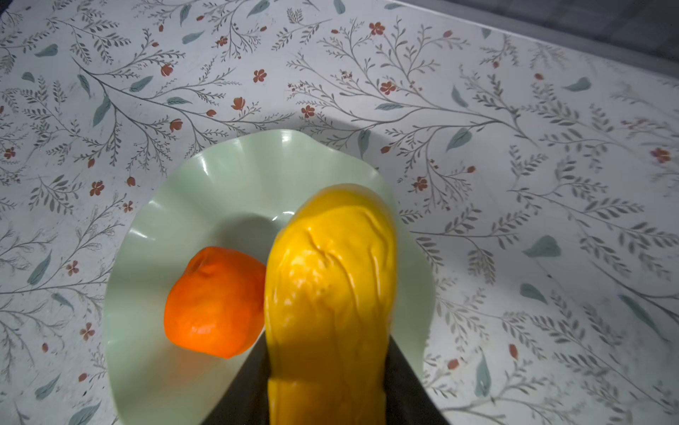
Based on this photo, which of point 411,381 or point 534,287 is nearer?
point 411,381

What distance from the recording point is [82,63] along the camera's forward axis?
30.0 centimetres

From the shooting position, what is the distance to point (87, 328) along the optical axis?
0.744 feet

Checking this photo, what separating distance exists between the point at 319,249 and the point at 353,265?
0.037 ft

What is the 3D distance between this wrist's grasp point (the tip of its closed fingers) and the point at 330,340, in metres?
0.025

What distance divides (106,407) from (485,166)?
1.324 feet

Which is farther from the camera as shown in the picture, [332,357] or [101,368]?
[101,368]

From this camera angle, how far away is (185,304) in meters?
0.156

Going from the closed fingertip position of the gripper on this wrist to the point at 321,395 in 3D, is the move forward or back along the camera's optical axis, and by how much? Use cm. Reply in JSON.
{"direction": "back", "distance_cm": 2.2}

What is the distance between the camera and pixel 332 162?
0.604ft

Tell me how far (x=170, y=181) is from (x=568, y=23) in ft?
1.456

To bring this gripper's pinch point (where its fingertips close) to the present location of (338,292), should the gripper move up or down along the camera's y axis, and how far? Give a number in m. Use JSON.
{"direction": "up", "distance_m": 0.026}

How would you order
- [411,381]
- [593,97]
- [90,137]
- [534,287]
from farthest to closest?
[90,137], [593,97], [534,287], [411,381]

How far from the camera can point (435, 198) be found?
0.229 metres

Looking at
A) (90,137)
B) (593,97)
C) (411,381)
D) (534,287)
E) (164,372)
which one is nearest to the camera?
(411,381)

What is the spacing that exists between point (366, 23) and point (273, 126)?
6.33 inches

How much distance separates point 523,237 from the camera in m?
0.215

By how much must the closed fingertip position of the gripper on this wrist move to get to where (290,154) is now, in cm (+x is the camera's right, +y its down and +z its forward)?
(-3.0, -9.0, 9.6)

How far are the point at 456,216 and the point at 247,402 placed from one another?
0.216 metres

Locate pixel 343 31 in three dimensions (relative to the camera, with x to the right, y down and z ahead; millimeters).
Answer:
(18, -194, 280)

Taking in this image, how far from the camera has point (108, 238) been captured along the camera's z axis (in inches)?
9.65

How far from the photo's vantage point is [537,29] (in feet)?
0.887

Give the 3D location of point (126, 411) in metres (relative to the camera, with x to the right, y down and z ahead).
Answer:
(-0.126, 0.120, 0.149)

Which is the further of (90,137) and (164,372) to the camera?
(90,137)

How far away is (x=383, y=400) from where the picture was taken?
0.075m

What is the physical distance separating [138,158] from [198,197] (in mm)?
130

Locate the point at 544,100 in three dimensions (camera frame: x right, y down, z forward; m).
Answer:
(0.220, -0.102, 0.242)
